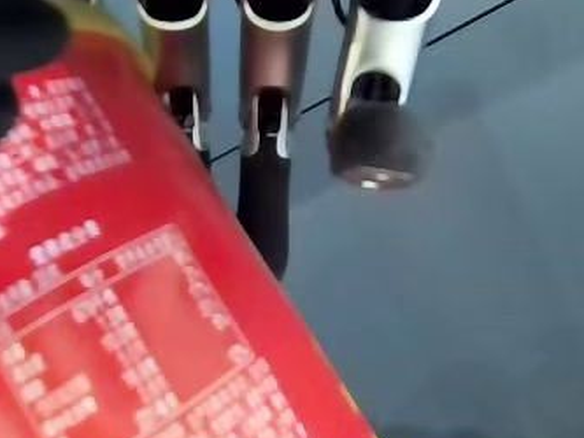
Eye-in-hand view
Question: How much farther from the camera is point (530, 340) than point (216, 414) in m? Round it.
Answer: about 0.22 m

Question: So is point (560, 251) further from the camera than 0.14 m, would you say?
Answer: yes

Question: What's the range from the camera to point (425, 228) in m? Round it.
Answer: about 0.30 m

